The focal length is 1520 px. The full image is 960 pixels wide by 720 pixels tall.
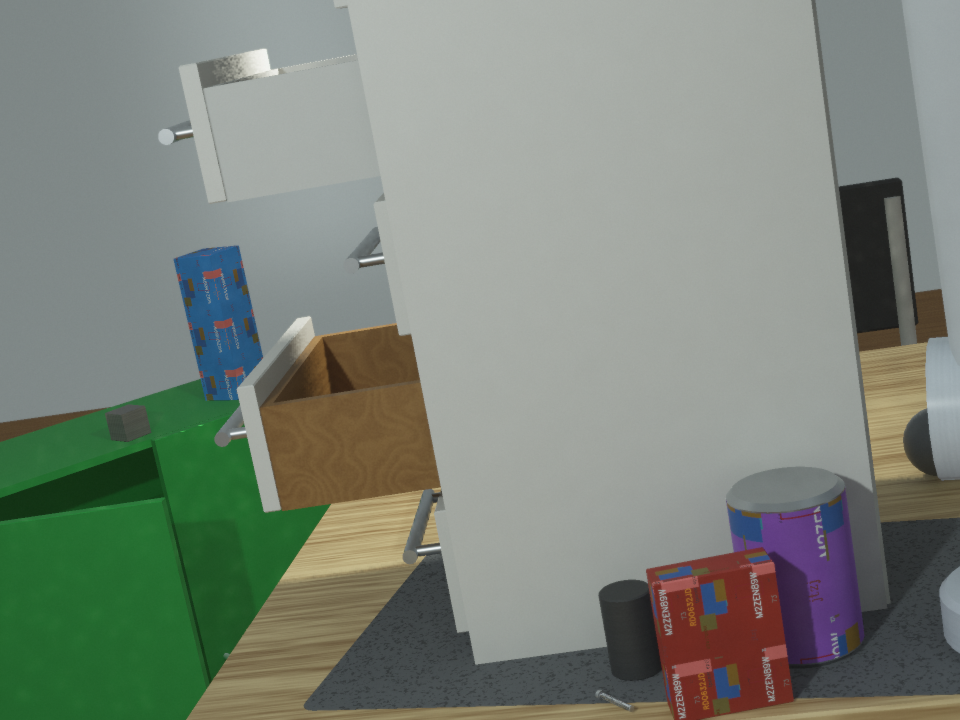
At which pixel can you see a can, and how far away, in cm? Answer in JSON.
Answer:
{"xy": [804, 557], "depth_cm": 92.3}

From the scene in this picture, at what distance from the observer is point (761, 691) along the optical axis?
2.961ft

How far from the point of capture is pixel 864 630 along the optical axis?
3.220ft

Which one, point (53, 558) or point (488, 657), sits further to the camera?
point (53, 558)

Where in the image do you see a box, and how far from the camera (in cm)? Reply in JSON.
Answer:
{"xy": [720, 634], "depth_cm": 89.3}

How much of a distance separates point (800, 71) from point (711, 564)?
12.00 inches

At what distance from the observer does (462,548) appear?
1.017m

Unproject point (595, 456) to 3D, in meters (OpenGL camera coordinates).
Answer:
(0.076, -0.063, -0.996)

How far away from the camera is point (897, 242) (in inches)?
104.16

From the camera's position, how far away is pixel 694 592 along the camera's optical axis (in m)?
0.886

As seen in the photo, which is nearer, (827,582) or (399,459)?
(827,582)

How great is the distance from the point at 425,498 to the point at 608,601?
269 millimetres

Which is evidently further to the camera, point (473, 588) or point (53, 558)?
point (53, 558)

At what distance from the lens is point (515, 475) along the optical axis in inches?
39.47

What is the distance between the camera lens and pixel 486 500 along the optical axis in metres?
1.008

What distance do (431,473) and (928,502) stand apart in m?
0.411

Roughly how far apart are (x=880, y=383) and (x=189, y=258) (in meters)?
1.049

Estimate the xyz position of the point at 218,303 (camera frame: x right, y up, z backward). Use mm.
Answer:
(-371, 80, -2150)

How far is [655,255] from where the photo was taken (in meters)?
0.961
